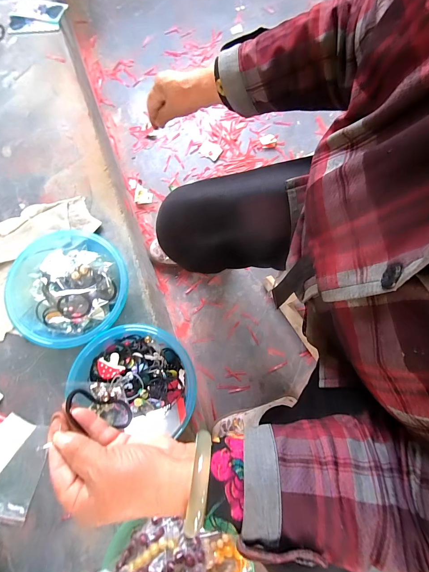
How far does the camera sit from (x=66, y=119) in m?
0.69

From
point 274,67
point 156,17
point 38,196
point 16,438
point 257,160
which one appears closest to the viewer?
point 274,67

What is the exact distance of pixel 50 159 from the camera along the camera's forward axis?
677 mm

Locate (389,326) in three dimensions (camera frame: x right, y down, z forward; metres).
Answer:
(0.124, 0.028, 0.194)

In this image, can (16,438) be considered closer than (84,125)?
Yes

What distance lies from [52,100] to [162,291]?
0.57 meters

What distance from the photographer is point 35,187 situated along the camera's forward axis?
2.179ft

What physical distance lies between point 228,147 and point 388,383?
0.86 meters

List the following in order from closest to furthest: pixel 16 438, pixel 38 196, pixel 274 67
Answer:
pixel 274 67 < pixel 16 438 < pixel 38 196

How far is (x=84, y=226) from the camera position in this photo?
0.64 meters

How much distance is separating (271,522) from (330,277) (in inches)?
7.77

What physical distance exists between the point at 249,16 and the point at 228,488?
142.0 centimetres

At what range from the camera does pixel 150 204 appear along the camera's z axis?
84.7 centimetres

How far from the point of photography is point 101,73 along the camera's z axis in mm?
971

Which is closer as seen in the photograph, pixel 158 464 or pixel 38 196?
pixel 158 464

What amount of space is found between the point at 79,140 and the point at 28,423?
2.107 feet

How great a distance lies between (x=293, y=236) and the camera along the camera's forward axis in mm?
362

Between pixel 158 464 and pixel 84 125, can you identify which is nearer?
pixel 158 464

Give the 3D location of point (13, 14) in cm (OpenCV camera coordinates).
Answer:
(-56.5, -76.6, 76.4)

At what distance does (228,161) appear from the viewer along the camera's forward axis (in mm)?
872

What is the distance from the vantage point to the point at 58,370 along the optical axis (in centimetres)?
57.7

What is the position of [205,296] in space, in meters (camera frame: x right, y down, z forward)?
(-0.025, 0.029, 0.792)

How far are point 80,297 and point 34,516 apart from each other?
400mm
